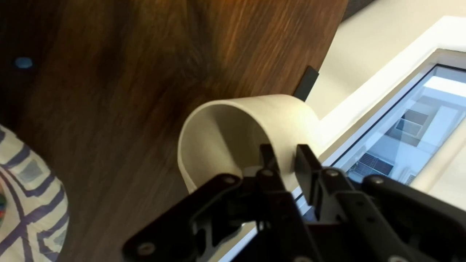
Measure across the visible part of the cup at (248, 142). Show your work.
True size ≈ 10.2 cm
Edges: (178, 145), (319, 141)
Size in pixels = √((319 − 178)² + (145 − 141)²) = 141 px
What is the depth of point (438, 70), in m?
1.116
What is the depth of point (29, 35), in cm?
13.6
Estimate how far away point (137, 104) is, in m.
0.188
